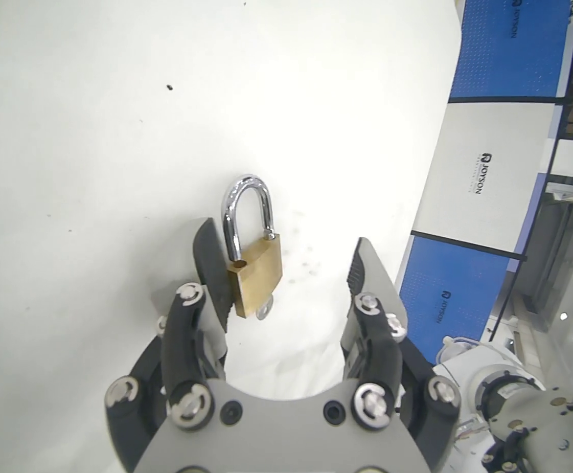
How far is pixel 499,111 from where the picture was taken in feet? Round it.
=> It's roughly 7 feet from the lens.
How far is pixel 422,275 from where the picture was taken in feet? Round it.
=> It's roughly 9 feet from the lens.
How far is pixel 529,31 from where the picture was taken in feet? Round it.
=> It's roughly 6 feet from the lens.
How far is pixel 488,49 from where the picture was taken in feet? Round it.
=> It's roughly 7 feet from the lens.
How far is pixel 284,396 from where the picture was taken in feet? Round it.
=> It's roughly 1 foot from the lens.
